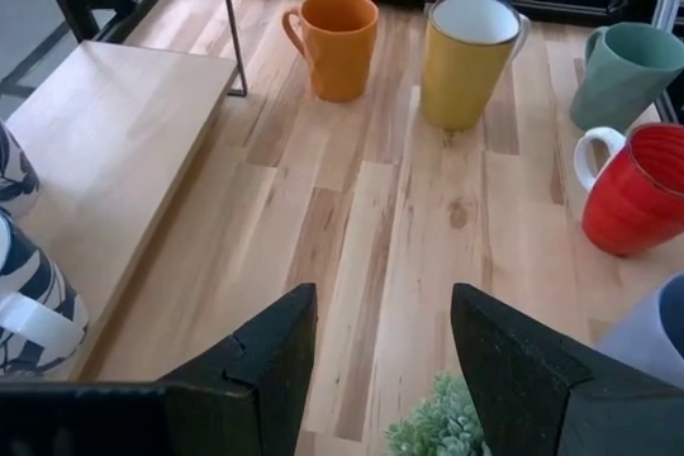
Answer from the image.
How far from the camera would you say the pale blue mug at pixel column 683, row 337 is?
I'd say 0.307m.
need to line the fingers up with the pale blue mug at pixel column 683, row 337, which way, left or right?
Should be right.
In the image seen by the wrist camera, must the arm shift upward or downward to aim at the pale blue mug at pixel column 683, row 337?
Go down.
